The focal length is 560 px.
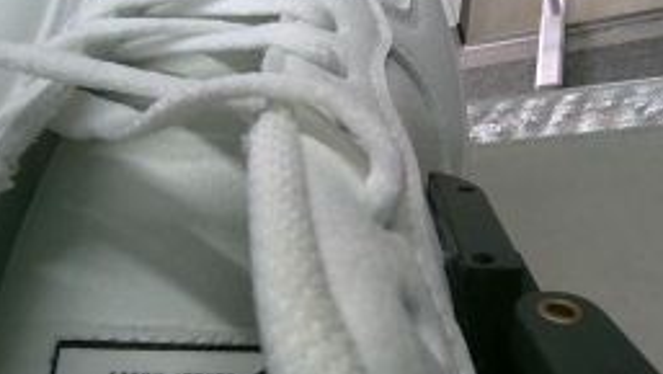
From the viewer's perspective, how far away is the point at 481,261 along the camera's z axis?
82 mm

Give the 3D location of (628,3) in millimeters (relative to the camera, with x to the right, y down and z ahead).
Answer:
(875, -541, 1596)

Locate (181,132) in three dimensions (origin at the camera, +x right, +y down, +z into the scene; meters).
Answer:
(-0.026, -0.010, 0.100)

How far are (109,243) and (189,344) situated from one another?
0.077ft

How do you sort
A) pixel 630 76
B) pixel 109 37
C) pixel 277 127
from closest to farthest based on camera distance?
pixel 277 127 → pixel 109 37 → pixel 630 76

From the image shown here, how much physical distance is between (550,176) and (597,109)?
3.7cm

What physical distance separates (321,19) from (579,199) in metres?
0.139

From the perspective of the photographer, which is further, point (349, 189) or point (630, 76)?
point (630, 76)

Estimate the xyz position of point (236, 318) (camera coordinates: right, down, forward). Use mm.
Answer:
(-15, 22, 93)

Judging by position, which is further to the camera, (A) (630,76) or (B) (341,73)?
(A) (630,76)

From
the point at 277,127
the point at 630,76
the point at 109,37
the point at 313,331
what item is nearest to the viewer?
the point at 313,331

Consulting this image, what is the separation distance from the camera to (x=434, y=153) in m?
0.141

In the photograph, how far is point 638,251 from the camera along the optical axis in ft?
0.602

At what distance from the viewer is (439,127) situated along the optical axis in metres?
0.147

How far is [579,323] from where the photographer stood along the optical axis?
69 millimetres

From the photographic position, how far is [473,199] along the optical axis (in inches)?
4.05

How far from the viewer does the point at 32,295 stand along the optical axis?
100 millimetres

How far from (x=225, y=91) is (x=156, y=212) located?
26 millimetres

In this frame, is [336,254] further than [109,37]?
No

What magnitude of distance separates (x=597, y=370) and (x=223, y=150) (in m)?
0.067

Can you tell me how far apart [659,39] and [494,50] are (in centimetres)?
44.5

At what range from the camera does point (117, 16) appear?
11.7 centimetres

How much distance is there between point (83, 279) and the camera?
9.9 centimetres
